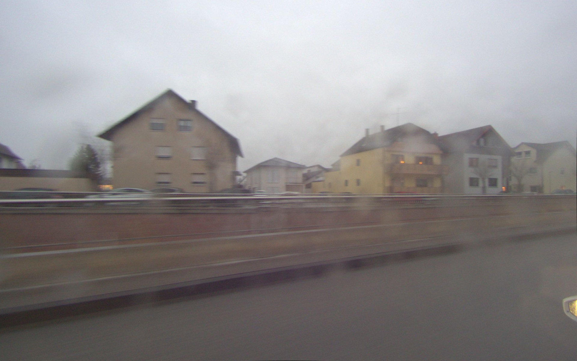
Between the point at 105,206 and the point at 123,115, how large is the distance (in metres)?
29.9

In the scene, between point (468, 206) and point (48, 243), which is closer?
point (468, 206)

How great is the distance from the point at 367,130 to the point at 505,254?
41748mm

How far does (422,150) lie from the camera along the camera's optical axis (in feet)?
130

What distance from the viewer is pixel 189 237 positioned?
14.5 meters

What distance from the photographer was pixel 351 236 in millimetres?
6262

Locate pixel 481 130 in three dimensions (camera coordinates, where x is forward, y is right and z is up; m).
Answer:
(42.65, 27.54, 7.19)

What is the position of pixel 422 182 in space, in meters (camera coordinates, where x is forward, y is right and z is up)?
(40.06, 17.92, 0.02)

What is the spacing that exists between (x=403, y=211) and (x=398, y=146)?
32617mm

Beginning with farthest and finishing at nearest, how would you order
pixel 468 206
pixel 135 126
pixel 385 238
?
pixel 135 126
pixel 468 206
pixel 385 238

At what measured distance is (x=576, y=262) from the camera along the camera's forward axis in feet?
19.0

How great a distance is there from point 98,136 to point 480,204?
17.8 meters

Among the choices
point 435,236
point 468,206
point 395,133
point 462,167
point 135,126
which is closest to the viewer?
point 435,236

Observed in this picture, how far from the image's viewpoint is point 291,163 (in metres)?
56.7

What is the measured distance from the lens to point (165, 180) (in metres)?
30.8

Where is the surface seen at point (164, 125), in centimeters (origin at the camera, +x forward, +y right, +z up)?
(3064, -1307, 563)

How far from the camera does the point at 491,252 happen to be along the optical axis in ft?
21.1

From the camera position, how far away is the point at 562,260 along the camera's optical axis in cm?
591

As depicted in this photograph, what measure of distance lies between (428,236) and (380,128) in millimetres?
38607

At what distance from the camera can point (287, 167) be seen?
186ft

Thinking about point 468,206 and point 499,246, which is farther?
point 468,206

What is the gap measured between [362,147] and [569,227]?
1307 inches

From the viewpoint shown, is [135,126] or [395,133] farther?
[395,133]
